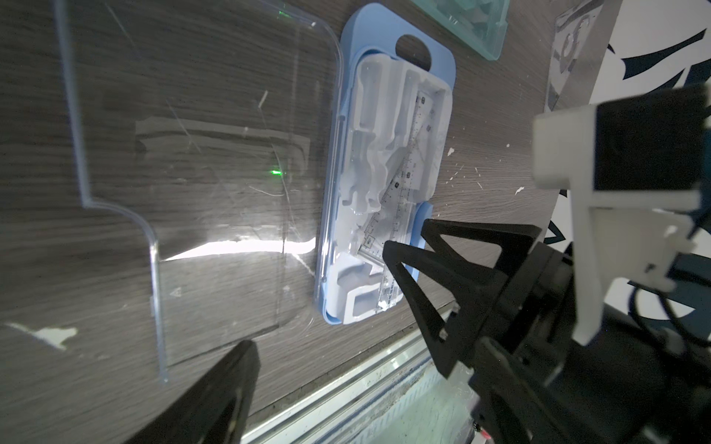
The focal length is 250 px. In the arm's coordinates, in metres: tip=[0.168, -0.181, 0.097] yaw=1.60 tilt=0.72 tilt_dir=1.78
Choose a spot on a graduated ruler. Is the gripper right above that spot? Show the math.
Graduated ruler: at (389, 224)
Spot straight below the gripper: (271, 265)
Error right in the image ≈ 0.085 m
Error up in the image ≈ 0.009 m
Image right, in the arm's axes = (cos(yaw), sin(yaw)) = (cos(1.60), sin(1.60)) = (-0.029, 1.000)
Image up, in the arm's axes = (-sin(yaw), cos(yaw)) = (-1.000, -0.029)
Move = error right × image right + error up × image up = 0.085 × (-0.029, 1.000) + 0.009 × (-1.000, -0.029) = (-0.011, 0.085) m
New position = tip + move = (0.168, -0.181) + (-0.011, 0.085) = (0.157, -0.096) m
Distance to move = √((-0.011)² + 0.085²) = 0.086 m
Lined up (within 0.02 m)? 0.086 ≥ 0.02, so no
